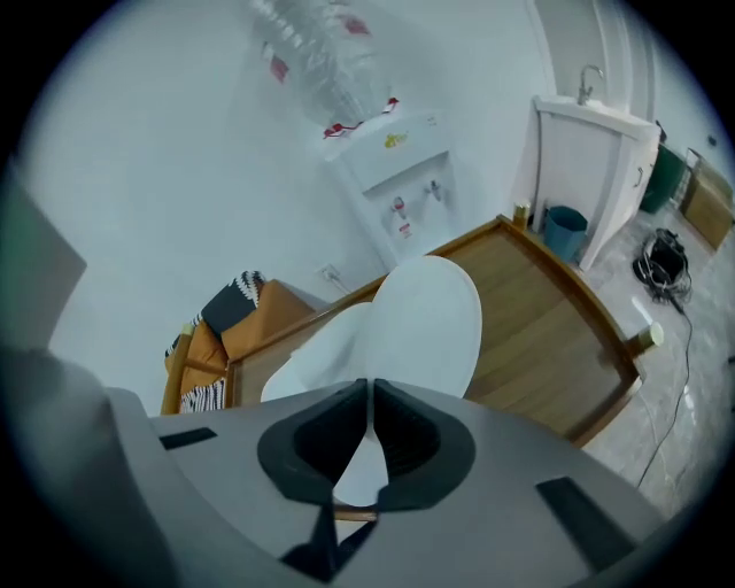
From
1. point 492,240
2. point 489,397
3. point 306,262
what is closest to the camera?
point 489,397

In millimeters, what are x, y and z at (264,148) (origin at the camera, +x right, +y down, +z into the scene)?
(-354, -490, 424)

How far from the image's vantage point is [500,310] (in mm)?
177

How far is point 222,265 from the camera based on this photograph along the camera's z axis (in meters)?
0.69

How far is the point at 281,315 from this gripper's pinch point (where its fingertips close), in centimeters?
76.8

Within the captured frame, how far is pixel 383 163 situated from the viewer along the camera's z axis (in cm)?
32.1

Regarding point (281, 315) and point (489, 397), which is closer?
point (489, 397)

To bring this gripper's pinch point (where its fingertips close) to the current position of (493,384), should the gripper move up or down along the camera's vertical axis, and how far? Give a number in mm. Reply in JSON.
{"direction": "down", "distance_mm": 39}

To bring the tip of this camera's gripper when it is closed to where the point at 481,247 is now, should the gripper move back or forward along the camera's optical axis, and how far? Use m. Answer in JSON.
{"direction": "forward", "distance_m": 0.124}

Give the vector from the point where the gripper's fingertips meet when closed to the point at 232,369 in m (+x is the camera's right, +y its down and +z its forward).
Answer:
(-0.322, 0.125, 0.224)

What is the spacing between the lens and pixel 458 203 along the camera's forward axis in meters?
0.45

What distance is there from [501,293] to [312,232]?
706 mm

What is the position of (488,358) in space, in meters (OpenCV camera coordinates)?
(0.127, 0.069, 0.159)

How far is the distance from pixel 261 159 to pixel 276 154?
0.06 m

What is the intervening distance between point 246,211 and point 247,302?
0.44 metres

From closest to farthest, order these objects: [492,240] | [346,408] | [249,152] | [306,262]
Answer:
[346,408], [492,240], [249,152], [306,262]

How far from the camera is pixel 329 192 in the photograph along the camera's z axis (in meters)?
0.59

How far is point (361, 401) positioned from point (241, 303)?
932mm

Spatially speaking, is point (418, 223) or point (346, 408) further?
point (418, 223)

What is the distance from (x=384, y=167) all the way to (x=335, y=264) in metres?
0.57

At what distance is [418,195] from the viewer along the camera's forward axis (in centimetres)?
41.3

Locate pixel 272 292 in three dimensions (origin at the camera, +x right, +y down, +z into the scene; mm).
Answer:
(-468, -12, 764)

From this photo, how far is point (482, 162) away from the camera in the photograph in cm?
56.6

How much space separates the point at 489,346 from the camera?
0.17 meters

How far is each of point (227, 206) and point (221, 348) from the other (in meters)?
0.82

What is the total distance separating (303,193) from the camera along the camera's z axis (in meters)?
0.57

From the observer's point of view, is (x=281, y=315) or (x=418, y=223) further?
(x=281, y=315)
